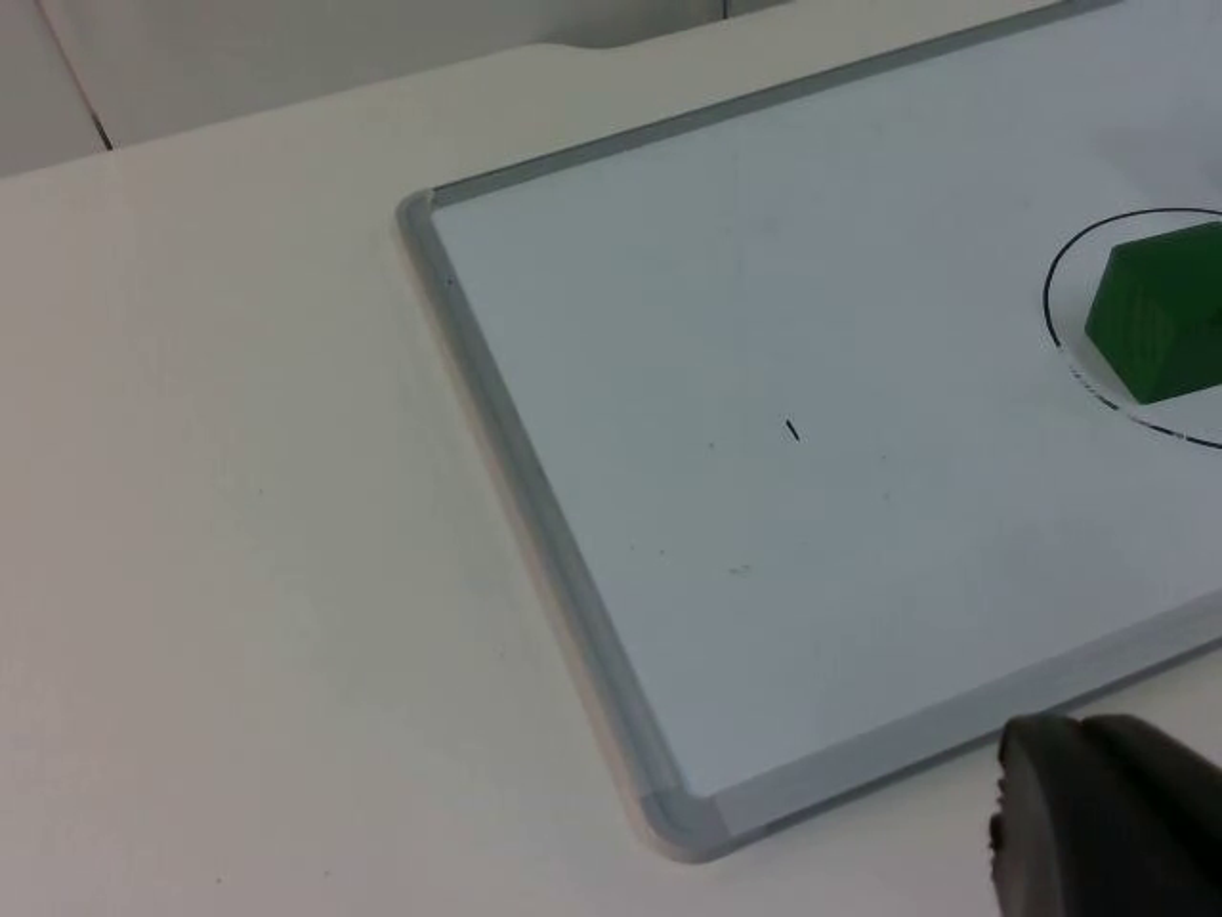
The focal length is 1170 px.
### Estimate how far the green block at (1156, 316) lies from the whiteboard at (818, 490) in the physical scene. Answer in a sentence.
In the real scene, the whiteboard at (818, 490) and the green block at (1156, 316) are separated by 15.0 centimetres, point to point.

